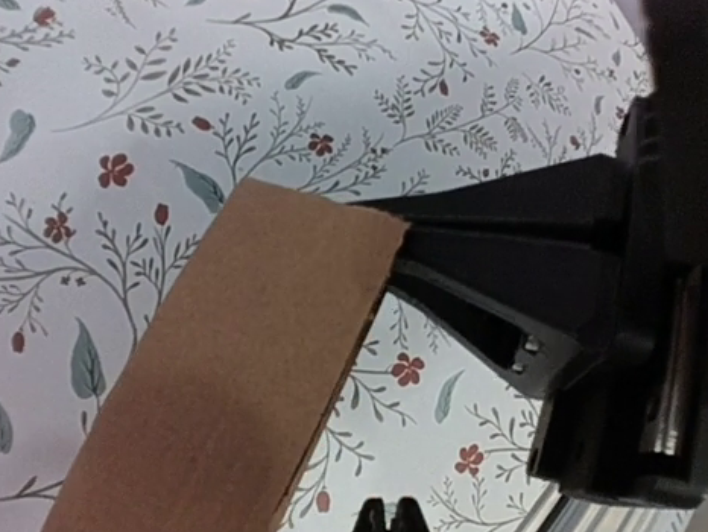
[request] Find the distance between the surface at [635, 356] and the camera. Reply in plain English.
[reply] About 3.7 inches from the camera.
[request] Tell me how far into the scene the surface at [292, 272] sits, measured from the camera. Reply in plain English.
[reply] 4.7 inches or so.
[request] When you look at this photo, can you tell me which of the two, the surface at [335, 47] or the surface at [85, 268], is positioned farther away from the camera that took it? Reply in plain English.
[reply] The more distant is the surface at [335, 47].
